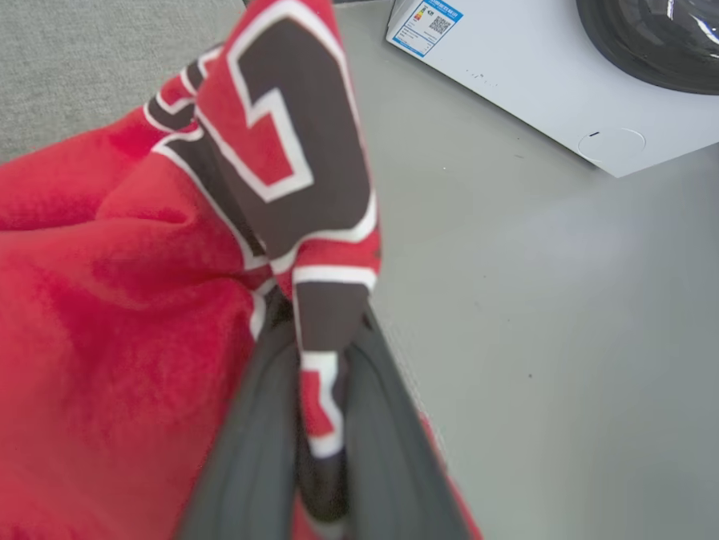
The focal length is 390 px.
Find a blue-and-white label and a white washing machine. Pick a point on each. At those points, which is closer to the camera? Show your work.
Blue-and-white label: pixel (433, 19), depth ≈ 65.1 cm
White washing machine: pixel (647, 57), depth ≈ 53.1 cm
Comparison: 53.1 < 65.1
Answer: white washing machine
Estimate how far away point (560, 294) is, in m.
0.714
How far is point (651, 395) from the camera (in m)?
0.699
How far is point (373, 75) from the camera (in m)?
0.724
